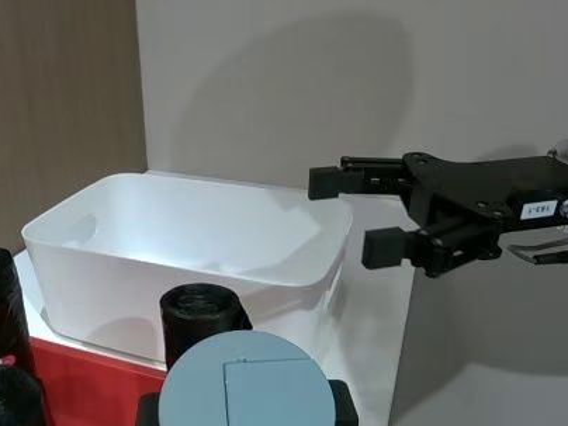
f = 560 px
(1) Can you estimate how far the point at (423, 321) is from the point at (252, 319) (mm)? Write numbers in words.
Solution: six hundred thirty-seven millimetres
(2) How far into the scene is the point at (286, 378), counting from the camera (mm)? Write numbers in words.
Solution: one hundred sixty-one millimetres
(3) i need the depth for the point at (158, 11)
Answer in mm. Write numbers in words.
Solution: nine hundred eleven millimetres
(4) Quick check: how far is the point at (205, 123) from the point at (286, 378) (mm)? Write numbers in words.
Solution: eight hundred thirty-three millimetres
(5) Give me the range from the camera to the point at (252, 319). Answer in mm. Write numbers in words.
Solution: four hundred sixty-two millimetres
